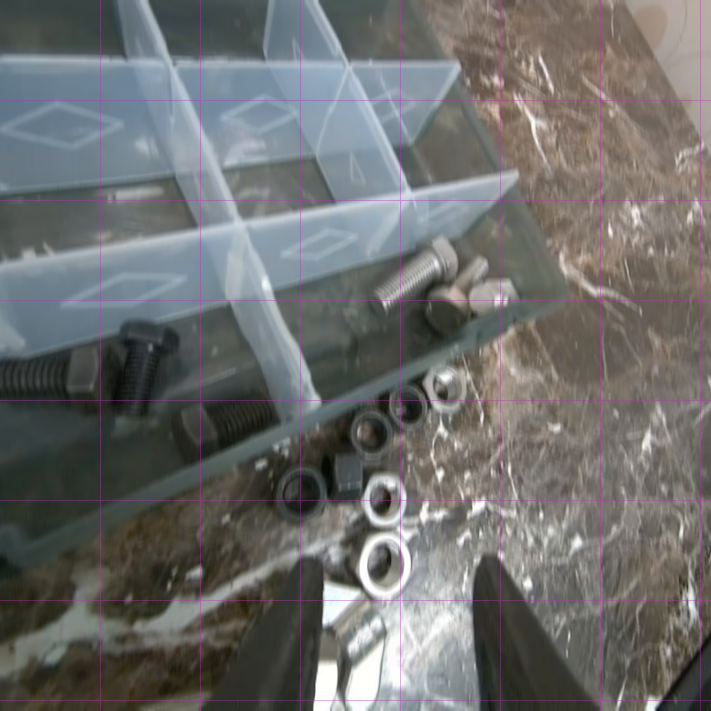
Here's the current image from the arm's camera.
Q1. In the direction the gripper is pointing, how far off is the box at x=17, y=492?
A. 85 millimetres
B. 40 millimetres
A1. B

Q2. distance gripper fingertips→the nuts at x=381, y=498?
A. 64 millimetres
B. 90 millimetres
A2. B

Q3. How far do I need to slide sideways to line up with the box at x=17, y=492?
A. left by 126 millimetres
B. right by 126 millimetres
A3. A

